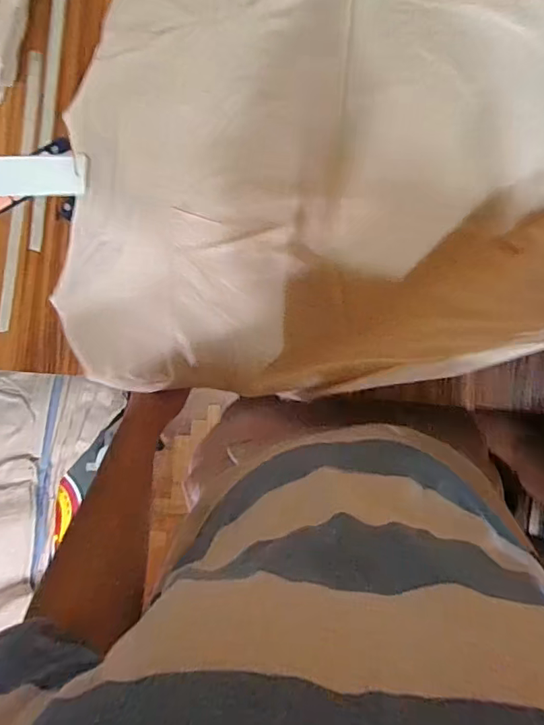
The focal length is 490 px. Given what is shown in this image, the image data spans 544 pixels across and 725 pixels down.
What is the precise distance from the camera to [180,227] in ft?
1.765

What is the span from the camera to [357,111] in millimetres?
513

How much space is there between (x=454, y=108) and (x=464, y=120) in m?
0.018

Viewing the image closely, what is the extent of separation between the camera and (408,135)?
51.4 cm

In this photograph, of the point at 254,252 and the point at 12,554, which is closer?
the point at 254,252

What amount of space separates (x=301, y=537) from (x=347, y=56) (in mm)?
494

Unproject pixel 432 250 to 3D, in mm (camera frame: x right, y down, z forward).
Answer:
(185, -131, 529)

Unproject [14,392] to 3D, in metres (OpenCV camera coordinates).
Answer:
(-0.431, 0.036, 0.873)

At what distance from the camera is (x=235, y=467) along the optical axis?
0.558 metres

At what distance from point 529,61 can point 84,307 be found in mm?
577

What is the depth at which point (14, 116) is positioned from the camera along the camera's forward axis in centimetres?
51.9

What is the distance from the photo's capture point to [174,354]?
1.861 ft

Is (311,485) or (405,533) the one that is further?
(311,485)

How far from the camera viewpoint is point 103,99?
1.651ft

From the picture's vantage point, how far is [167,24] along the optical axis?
0.488m

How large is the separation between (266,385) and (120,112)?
1.138 ft

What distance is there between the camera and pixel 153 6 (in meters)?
0.483

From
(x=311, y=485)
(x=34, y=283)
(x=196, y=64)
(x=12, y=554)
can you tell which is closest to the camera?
(x=311, y=485)

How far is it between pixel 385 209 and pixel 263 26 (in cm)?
25.4

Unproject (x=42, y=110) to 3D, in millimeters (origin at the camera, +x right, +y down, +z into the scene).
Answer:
(-262, -292, 525)

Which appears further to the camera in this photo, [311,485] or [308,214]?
[308,214]

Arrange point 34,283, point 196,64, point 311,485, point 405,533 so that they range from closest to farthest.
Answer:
point 405,533 < point 311,485 < point 196,64 < point 34,283

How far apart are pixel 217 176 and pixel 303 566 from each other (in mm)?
399
